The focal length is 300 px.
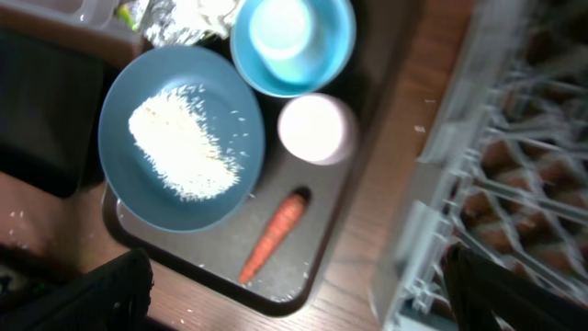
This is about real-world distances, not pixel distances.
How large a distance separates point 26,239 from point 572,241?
0.684m

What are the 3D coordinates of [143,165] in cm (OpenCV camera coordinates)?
(-18.7, 0.1, 37.6)

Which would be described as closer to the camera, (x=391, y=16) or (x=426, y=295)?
(x=426, y=295)

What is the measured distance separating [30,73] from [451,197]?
546 millimetres

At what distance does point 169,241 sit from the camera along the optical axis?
38.2cm

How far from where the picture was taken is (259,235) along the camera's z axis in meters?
0.354

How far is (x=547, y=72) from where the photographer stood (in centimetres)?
27.2

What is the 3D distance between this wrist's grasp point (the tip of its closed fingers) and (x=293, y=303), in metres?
0.284

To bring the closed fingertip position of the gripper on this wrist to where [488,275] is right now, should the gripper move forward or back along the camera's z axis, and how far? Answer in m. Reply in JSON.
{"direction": "back", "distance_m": 0.020}

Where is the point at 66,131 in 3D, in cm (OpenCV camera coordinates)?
(-31.1, -4.6, 40.8)

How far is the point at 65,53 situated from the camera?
1.314 feet

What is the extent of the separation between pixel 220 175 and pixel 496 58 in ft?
0.941

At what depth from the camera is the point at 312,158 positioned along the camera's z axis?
0.254 meters

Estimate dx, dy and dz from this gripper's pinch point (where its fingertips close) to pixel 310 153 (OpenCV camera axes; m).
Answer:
(0.017, -0.044, 0.159)

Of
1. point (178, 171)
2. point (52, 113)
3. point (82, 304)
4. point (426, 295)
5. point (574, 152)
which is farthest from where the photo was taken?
point (52, 113)

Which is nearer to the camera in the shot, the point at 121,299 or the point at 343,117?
the point at 121,299

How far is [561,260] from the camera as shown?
0.284 metres

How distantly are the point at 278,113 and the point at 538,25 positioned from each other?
0.853 ft

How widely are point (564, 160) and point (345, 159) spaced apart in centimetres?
20.4

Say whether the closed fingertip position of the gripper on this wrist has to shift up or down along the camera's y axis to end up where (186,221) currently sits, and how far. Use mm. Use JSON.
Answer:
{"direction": "down", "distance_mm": 30}

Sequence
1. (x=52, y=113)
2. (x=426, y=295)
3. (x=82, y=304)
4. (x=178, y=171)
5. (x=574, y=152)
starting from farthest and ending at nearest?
(x=52, y=113) → (x=178, y=171) → (x=574, y=152) → (x=426, y=295) → (x=82, y=304)

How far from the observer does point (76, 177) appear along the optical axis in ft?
1.341

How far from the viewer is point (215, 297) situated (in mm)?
372

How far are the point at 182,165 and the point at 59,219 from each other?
0.222 metres

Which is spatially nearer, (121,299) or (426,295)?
(121,299)

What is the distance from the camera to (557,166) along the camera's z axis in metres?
0.281

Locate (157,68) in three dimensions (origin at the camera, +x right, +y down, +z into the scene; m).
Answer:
(-0.150, -0.107, 0.332)
